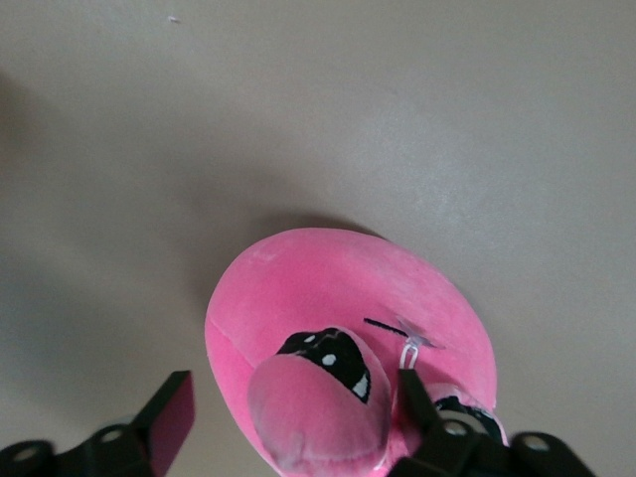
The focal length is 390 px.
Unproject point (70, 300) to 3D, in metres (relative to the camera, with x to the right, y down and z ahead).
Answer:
(-0.202, 0.049, 0.307)

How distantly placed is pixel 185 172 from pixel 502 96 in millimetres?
231

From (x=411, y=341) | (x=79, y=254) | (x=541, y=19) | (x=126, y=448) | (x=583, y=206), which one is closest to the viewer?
(x=126, y=448)

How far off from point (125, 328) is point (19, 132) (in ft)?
0.547

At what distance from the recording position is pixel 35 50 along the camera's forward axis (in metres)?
0.269

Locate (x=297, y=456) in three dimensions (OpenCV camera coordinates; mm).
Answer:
(-6, 59, 104)

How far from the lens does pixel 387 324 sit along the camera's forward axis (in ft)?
0.687

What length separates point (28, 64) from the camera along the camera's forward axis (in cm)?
27.1

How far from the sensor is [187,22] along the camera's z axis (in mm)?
261

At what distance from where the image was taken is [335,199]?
0.282 meters

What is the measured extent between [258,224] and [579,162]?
0.768 feet

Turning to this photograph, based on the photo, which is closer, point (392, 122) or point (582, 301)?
point (392, 122)

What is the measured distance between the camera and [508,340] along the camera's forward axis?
299 mm

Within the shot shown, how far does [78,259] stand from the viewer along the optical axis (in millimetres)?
300

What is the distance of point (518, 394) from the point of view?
308 millimetres

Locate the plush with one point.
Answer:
[328, 328]

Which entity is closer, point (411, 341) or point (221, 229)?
point (411, 341)

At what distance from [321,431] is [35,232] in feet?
0.978
